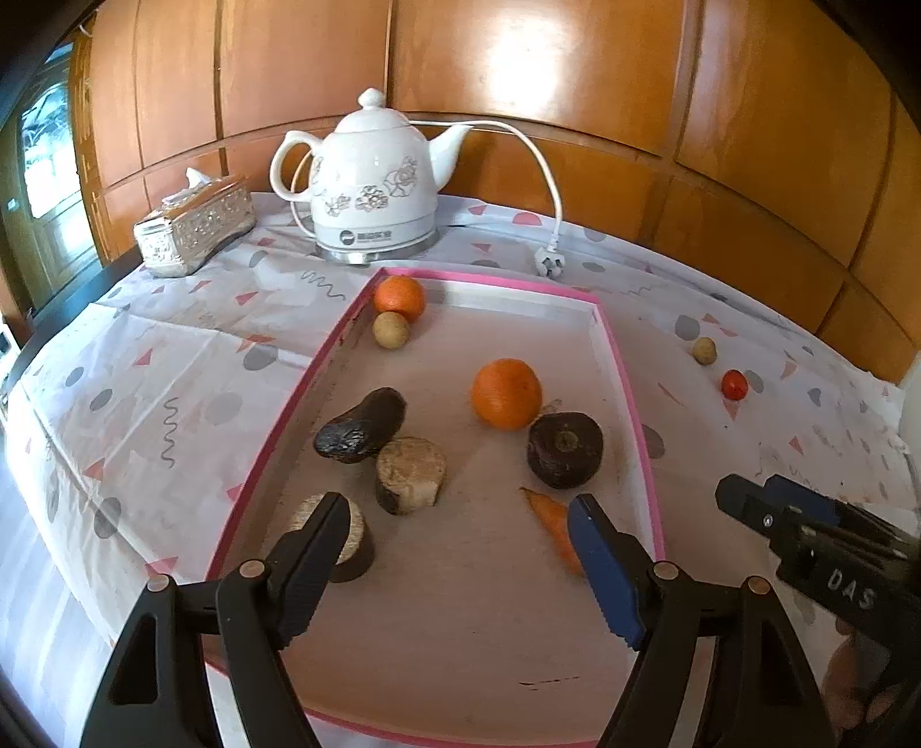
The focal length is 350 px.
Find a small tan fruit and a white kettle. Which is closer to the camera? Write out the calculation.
Small tan fruit: pixel (391, 330), depth: about 23.2 cm
White kettle: pixel (375, 185), depth: about 29.1 cm
Comparison: 23.2 < 29.1
Closer to the camera: small tan fruit
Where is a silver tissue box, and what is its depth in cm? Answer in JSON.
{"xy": [196, 228], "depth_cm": 33.3}
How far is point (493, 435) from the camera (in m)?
0.200
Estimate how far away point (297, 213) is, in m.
0.396
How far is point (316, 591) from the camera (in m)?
0.079
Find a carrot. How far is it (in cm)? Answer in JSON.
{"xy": [551, 521], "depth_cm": 15.6}
